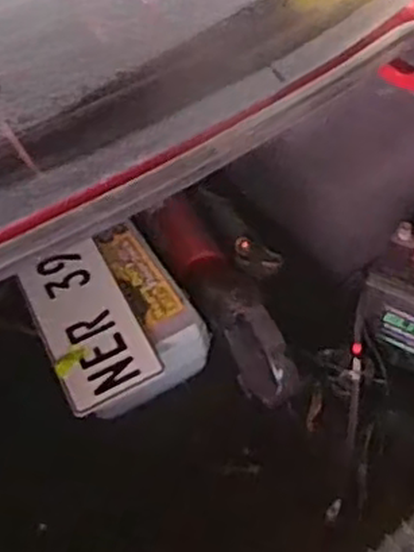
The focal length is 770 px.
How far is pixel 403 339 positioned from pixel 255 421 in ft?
0.853

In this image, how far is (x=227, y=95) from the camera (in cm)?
71.8

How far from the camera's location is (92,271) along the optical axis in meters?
1.254

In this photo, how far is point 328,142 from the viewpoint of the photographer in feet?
4.185

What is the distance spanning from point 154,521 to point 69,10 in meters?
0.762

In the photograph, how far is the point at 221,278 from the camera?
1221mm

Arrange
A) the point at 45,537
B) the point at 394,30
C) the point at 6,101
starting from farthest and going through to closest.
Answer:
the point at 45,537, the point at 394,30, the point at 6,101

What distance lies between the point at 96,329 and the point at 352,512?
0.458 meters

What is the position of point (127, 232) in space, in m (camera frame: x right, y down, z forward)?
(-0.133, -0.074, 1.298)

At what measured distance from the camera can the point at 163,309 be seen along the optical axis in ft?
4.018

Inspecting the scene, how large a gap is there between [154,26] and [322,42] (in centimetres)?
17.5

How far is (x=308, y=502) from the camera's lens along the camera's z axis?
1123 mm

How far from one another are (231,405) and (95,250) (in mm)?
332

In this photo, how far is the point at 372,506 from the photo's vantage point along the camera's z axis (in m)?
1.104

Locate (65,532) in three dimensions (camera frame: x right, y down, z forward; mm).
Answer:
(-203, 368, 1168)

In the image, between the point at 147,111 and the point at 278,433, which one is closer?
the point at 147,111

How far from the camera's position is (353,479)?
1.123 meters

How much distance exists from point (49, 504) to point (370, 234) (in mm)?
650

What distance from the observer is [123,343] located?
1.183 metres

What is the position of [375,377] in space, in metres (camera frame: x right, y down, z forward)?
(0.256, 0.152, 1.170)

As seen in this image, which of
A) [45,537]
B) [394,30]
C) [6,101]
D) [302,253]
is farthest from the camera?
[302,253]

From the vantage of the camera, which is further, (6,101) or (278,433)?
(278,433)
